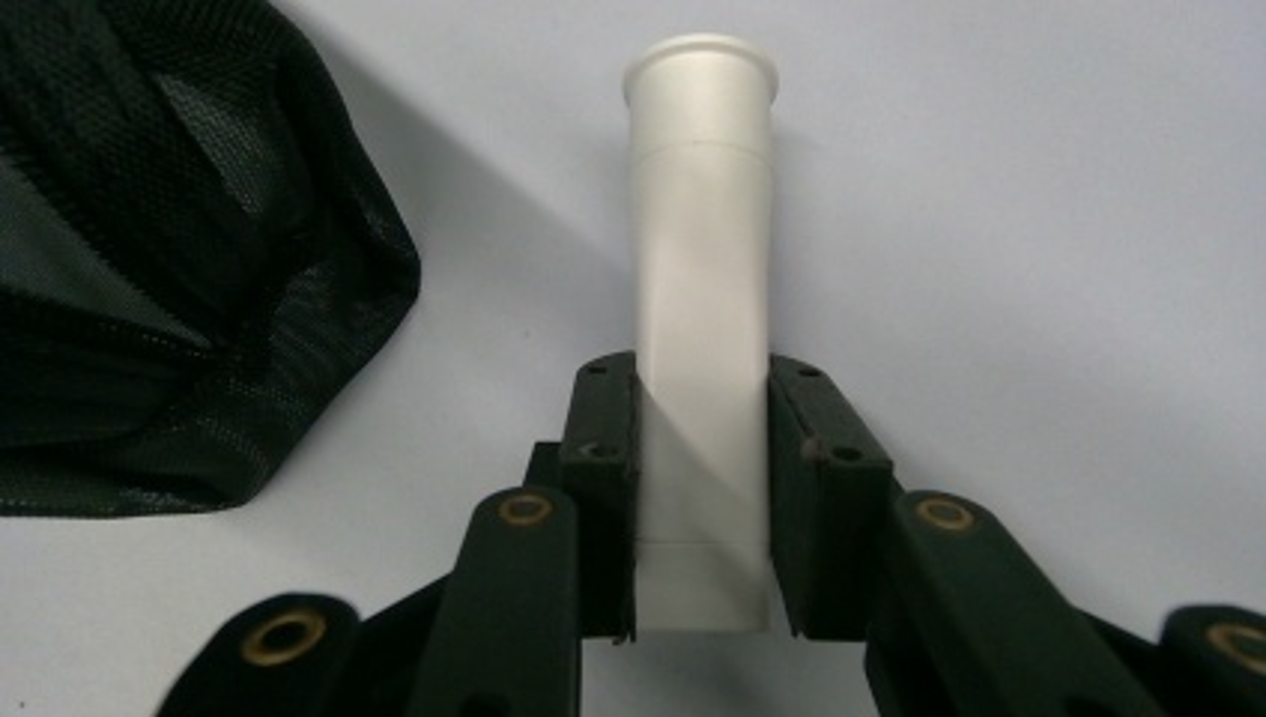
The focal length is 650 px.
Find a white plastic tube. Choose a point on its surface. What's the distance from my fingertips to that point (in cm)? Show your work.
Where the fingertips would meet: at (683, 396), depth ≈ 11.2 cm
White plastic tube: at (700, 82), depth ≈ 8.5 cm
Forward = object depth - fingertip depth = 8.5 - 11.2 = -2.7 cm
Right of the fingertips ≈ 0.0 cm
Down from the fingertips ≈ -4.3 cm
Distance = √(forward² + right² + down²) = √((-2.7)² + 0.0² + (-4.3)²) = 5.1 cm
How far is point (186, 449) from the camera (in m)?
0.088
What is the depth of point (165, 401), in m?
0.078
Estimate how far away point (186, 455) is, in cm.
9.0
